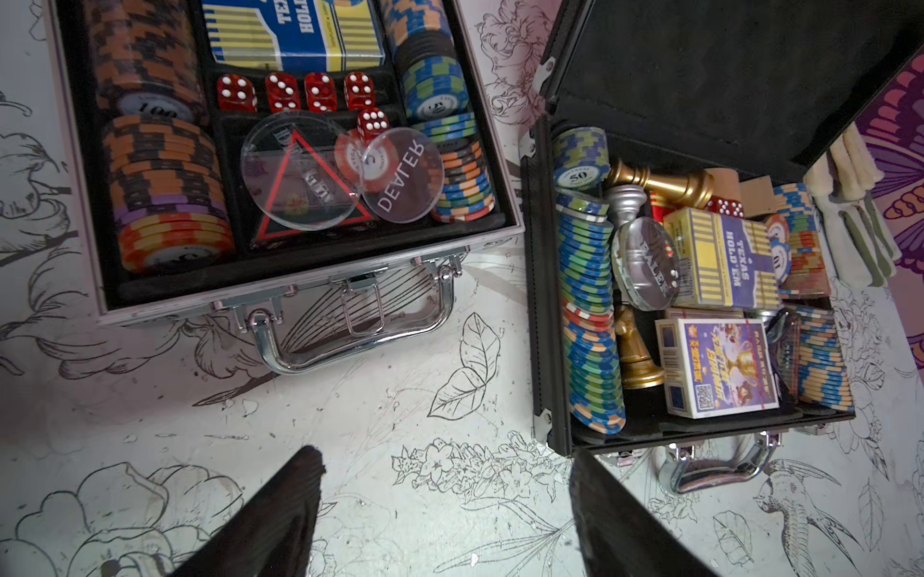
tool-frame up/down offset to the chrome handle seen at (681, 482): Down: 5.4 inches.
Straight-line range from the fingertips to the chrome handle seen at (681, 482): 9.1 inches.
